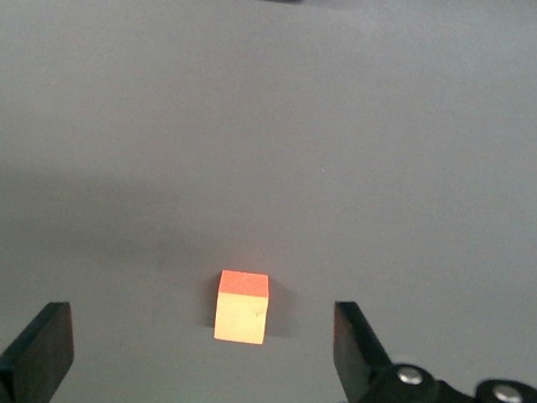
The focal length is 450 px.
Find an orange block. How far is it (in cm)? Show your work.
Location: (241, 291)
Endpoints: (238, 340), (246, 273)
Apparent size = sqrt((246 - 238)**2 + (340 - 273)**2) = 67 px
Real size ~ 8.2 cm
Distance from the camera = focal length * real size / apparent size = 450 * 8.2 / 67 = 55.1 cm
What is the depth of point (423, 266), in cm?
56.8
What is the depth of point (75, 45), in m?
0.55
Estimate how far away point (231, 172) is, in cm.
56.4
